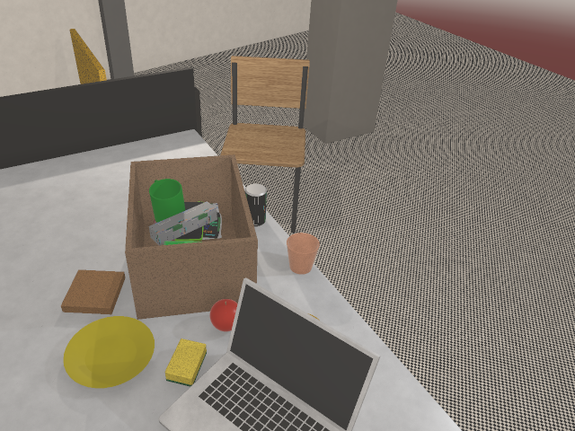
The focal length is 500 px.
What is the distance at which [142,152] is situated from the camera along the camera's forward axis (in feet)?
6.151

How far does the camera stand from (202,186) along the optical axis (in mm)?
1484

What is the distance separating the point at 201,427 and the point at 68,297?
499mm

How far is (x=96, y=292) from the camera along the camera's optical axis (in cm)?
125.0

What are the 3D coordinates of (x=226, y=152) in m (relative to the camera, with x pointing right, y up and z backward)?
(-0.319, 0.332, -2.597)

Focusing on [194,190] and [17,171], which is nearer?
[194,190]

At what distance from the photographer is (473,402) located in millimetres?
2023

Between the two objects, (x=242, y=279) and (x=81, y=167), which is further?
(x=81, y=167)

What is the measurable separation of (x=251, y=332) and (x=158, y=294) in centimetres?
25.7

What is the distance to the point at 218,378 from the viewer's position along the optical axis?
42.71 inches

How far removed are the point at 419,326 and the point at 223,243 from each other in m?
1.477

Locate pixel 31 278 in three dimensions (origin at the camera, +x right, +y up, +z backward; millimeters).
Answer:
(-691, -171, -1306)

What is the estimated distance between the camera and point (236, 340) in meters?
1.119

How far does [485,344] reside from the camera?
226.6cm

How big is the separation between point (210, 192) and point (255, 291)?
0.527 m

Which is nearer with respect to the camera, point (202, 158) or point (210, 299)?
point (210, 299)

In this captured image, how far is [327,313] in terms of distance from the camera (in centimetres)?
127.5
